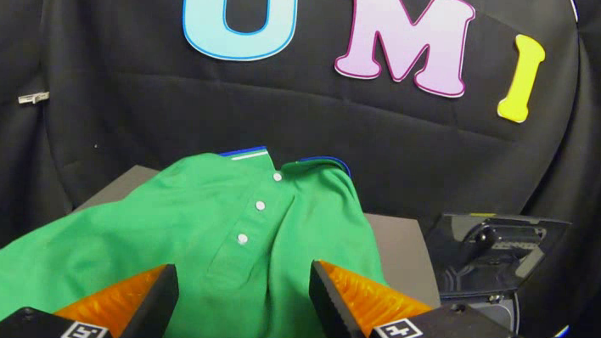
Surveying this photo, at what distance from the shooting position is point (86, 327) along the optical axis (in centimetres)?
5.5

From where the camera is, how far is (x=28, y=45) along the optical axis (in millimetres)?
431

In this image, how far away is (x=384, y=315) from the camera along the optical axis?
0.300 feet

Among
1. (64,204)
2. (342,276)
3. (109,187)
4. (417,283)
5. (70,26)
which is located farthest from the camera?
(64,204)

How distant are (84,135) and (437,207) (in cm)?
123.3

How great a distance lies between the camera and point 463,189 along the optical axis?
83.5 centimetres

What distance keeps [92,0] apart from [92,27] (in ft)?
0.34

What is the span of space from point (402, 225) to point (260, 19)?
60.7 cm

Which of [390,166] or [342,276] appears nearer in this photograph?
[342,276]

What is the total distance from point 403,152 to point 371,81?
0.824ft

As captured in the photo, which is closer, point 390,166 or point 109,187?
point 109,187

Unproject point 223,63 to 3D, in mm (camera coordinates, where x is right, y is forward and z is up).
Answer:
(-190, 648, 313)

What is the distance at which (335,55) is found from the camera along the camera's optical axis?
64.7cm

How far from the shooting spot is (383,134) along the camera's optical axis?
0.75 meters

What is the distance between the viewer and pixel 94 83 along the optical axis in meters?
0.64

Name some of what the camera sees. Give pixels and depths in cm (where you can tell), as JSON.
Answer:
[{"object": "grey table", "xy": [401, 250], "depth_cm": 28.5}, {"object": "dark washing machine", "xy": [491, 258]}]

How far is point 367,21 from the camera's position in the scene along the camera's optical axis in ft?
1.95

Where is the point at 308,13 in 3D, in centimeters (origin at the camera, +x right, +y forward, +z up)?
(3.8, 58.6, 43.5)
